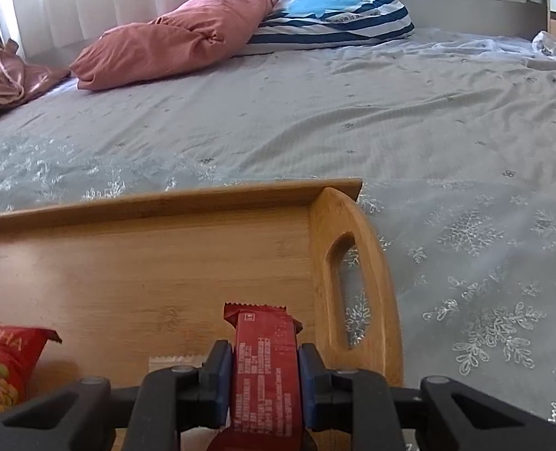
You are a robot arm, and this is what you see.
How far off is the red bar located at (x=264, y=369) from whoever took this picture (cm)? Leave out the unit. 12.0
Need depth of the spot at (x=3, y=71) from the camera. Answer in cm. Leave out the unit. 121.6
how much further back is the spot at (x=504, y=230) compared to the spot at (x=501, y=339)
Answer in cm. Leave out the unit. 8.2
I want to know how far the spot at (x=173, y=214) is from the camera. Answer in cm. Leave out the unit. 32.9
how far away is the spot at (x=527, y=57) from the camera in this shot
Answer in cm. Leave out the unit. 85.3
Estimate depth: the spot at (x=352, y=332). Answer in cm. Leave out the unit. 20.1
